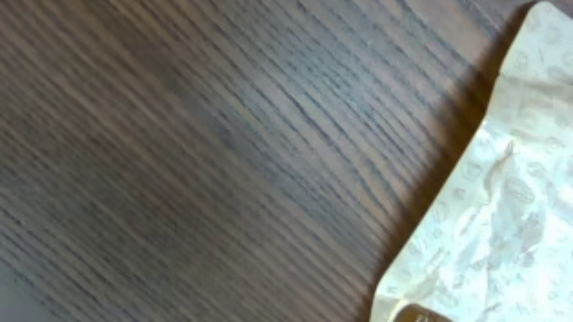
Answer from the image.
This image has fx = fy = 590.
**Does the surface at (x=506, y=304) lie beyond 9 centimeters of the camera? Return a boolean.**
True

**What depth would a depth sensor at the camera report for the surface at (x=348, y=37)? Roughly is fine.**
19 centimeters.

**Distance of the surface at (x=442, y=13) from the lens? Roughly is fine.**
19 centimeters.

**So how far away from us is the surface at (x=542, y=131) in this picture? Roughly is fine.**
19 centimeters.

